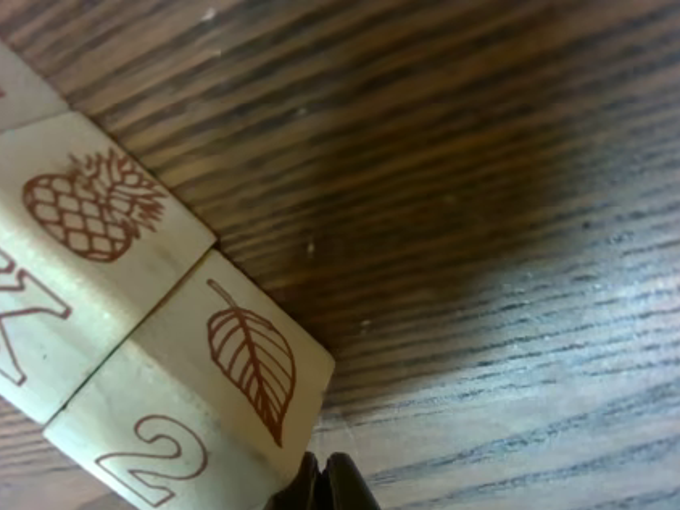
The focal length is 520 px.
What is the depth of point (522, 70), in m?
0.070
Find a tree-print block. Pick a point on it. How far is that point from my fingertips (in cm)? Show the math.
Where the fingertips would meet: at (317, 480), depth ≈ 9.5 cm
Tree-print block: at (200, 373), depth ≈ 7.6 cm
Forward = object depth − fingertip depth = 7.6 − 9.5 = -1.9 cm
Right of the fingertips ≈ -1.7 cm
Down from the fingertips ≈ -2.2 cm
Total distance = √(forward² + right² + down²) = √((-1.9)² + (-1.7)² + (-2.2)²) = 3.4 cm
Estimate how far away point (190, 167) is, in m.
0.088
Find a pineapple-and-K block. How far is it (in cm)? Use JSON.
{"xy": [45, 242], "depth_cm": 6.8}
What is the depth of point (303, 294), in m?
0.095
